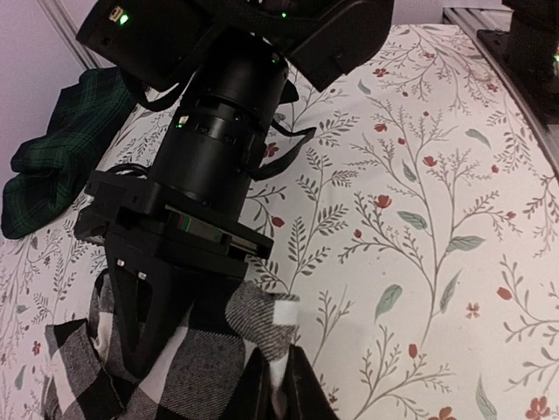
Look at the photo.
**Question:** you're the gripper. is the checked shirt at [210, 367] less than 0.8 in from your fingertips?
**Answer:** No.

